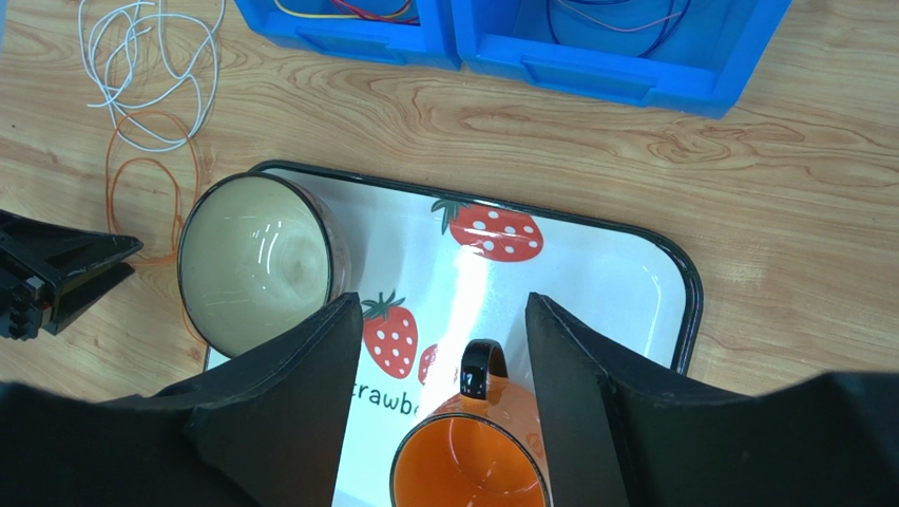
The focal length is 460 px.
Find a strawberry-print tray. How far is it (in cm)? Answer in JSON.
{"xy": [454, 252], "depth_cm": 32.6}
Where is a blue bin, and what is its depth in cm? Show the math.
Location: (691, 78)
Edges: (462, 59), (759, 59)
Size in the image = 759 - 462 = 297 px
Physical size ~ 15.1 cm
Depth = focal length * physical size / size in the image = 460 * 15.1 / 297 = 23.4 cm
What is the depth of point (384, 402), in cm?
34.5
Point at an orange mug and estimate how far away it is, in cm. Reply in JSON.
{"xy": [470, 459], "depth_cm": 30.8}
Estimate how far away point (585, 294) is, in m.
0.295
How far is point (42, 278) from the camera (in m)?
0.325
